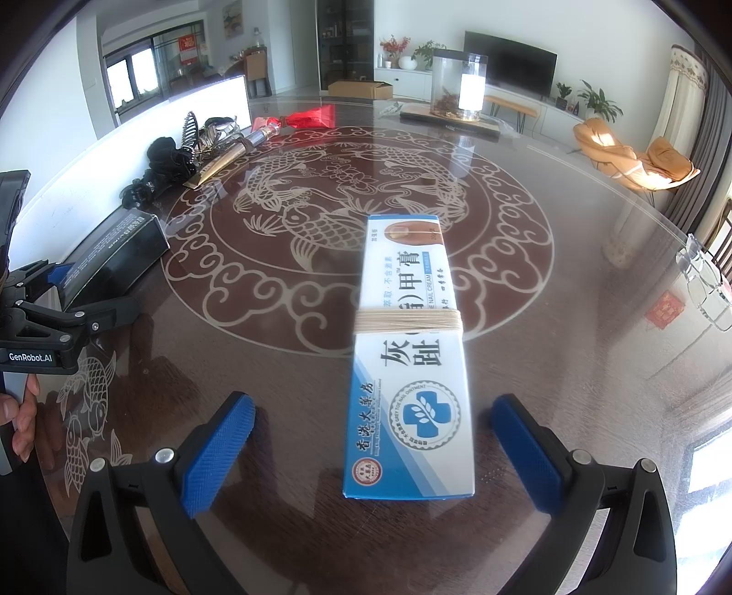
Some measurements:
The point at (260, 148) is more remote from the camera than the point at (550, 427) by 18.8 centimeters.
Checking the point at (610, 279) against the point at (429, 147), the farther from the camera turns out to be the point at (429, 147).
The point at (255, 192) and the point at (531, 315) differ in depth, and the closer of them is the point at (531, 315).
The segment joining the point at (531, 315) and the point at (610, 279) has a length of 10.2 centimeters.
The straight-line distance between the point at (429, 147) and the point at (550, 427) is 30.4 centimeters.
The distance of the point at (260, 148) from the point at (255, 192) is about 13.0 centimeters.
